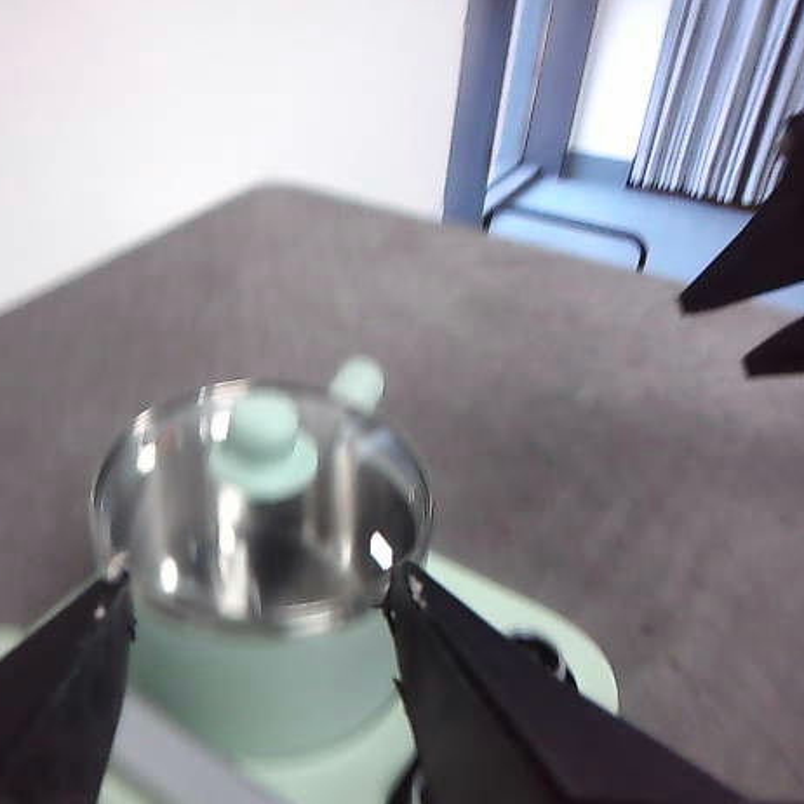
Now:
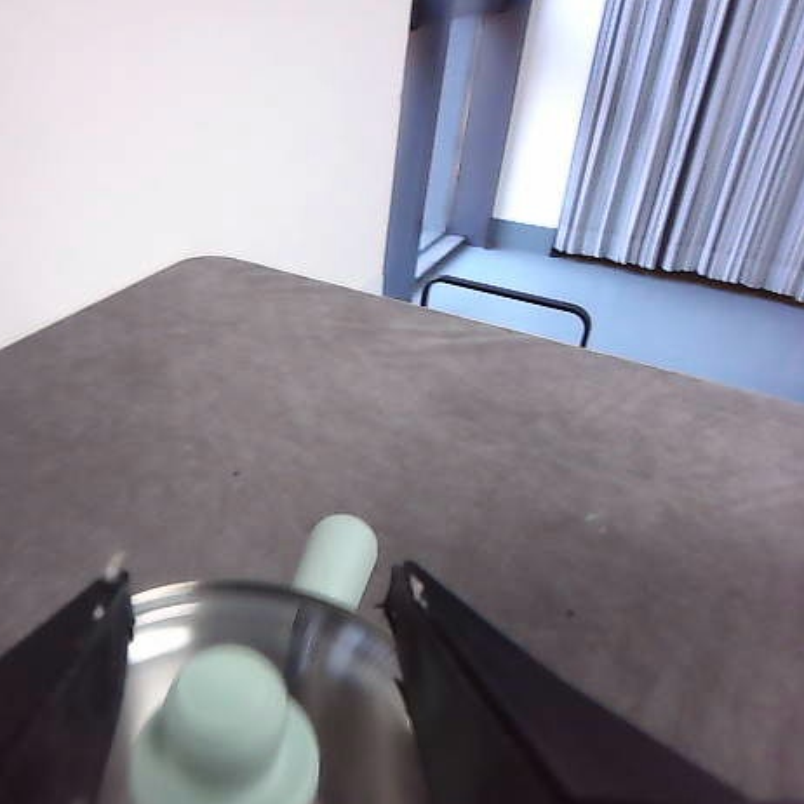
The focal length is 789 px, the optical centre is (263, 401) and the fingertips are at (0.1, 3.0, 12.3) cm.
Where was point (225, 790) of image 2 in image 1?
[259, 463]
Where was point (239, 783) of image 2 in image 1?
[268, 460]
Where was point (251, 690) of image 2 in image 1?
[275, 414]
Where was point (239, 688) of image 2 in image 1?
[268, 412]
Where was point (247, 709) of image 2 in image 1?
[273, 421]
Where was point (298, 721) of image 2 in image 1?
[306, 442]
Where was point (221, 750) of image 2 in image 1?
[258, 440]
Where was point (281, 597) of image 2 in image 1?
[311, 395]
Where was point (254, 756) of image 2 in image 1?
[277, 446]
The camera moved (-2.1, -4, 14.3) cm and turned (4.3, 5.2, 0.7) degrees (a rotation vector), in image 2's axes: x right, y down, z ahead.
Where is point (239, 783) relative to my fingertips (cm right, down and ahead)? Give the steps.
Same point in image 1: (268, 460)
Lens distortion: small
Corrected for the turn = (268, 460) rotated by (-4.3, -5.2, -0.7) degrees = (197, 521)
Shift in y = 521 - 783 = -262 px
Pixels from centre = 521 - 401 = 120 px
Depth = (focal length * move down - pixels from centre * move ahead) / shift = (789 * (-4) - 120 * 14.3) / (-262) = (-3156 - 1716) / (-262) = -4872 / (-262) = 18.6 cm
Right of the camera = (x - centre x) * depth / focal length = (239 - 263) * 18.6 / 789 = -0.6 cm
Down from the camera = (y - centre y) * depth / focal length = (783 - 401) * 18.6 / 789 = 9.0 cm
From the fingertips = (right, down, depth) - fingertips = (-0.6, 9.0, 18.6) - (0.1, 3.0, 12.3) = (-0.7, 6.0, 6.3) cm
Between the fingers? no
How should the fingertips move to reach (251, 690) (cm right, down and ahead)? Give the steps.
Same point in image 1: (275, 414)
Lens distortion: small
Corrected for the turn = (275, 414) rotated by (-4.3, -5.2, -0.7) degrees = (204, 474)
Shift in y = 474 - 690 = -216 px
Pixels from centre = 474 - 401 = 73 px
Depth = (focal length * move down - pixels from centre * move ahead) / shift = (789 * (-4) - 73 * 14.3) / (-216) = (-3156 - 1043.9) / (-216) = -4199.9 / (-216) = 19.4 cm
Right of the camera = (x - centre x) * depth / focal length = (251 - 263) * 19.4 / 789 = -0.3 cm
Down from the camera = (y - centre y) * depth / focal length = (690 - 401) * 19.4 / 789 = 7.1 cm
From the fingertips = (right, down, depth) - fingertips = (-0.3, 7.1, 19.4) - (0.1, 3.0, 12.3) = (-0.4, 4.1, 7.1) cm
Between the fingers? no
